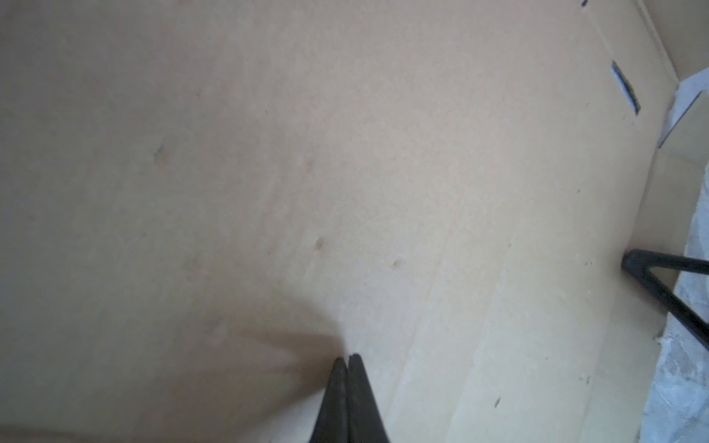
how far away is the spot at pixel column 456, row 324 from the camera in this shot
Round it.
approx. 13 cm
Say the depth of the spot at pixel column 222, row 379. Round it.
approx. 9 cm
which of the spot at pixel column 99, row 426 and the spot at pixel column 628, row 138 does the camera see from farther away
the spot at pixel column 628, row 138
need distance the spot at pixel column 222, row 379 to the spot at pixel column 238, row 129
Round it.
approx. 8 cm
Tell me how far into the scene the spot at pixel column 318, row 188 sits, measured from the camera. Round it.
approx. 10 cm
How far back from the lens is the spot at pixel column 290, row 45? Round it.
approx. 9 cm
